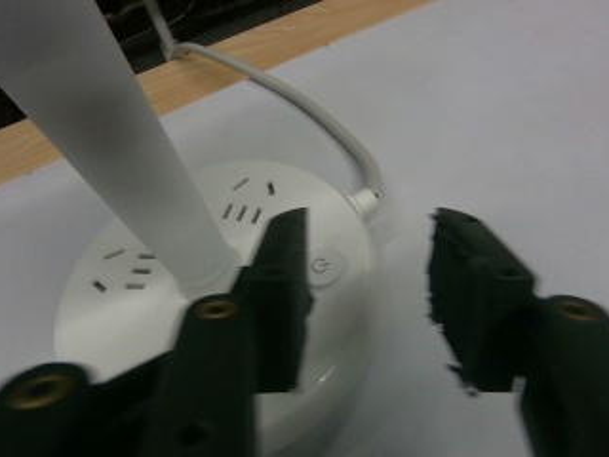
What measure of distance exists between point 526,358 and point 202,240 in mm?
93

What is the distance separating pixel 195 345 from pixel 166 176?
56 millimetres

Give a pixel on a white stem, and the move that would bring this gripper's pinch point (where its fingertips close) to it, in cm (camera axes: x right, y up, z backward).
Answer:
[92, 122], offset (-6.2, 3.0, 2.4)

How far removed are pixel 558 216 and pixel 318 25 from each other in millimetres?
226

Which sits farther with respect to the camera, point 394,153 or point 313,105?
point 313,105

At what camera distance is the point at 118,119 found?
9.2cm

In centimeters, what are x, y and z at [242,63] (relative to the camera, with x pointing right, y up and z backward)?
(-4.0, 10.8, -27.3)

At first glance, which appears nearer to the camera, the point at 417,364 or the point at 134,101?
the point at 134,101

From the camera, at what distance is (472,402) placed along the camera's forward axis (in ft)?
0.449

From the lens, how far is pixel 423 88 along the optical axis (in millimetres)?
236

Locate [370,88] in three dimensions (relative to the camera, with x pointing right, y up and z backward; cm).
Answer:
(3.9, 8.4, -24.4)

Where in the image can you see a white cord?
[314, 109]

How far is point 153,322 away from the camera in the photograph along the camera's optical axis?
0.472 feet

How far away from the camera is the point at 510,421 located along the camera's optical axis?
131 mm

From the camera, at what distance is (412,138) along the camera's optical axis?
21.4 cm

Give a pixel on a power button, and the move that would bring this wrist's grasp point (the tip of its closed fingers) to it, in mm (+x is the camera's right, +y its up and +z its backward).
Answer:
[322,265], offset (-11, -5, -32)

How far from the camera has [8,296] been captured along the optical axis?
0.660 feet

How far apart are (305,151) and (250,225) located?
0.077m

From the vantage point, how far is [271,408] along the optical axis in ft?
0.406

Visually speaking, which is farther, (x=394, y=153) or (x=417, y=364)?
(x=394, y=153)
